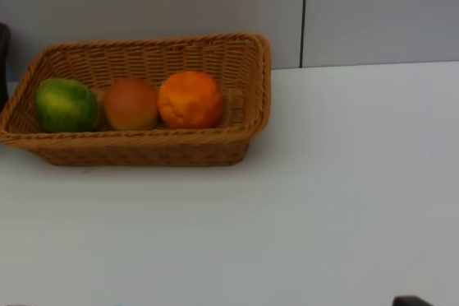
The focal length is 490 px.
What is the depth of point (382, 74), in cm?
64.3
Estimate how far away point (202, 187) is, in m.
0.53
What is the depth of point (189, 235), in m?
0.49
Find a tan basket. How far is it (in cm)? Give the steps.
Pixel: (139, 148)
Endpoints: (9, 99), (270, 99)
Apparent size = 270 − 9 = 261 px
Physical size ≈ 29.6 cm
Distance from the camera = focal length × physical size ÷ apparent size = 490 × 29.6 ÷ 261 = 55.6 cm
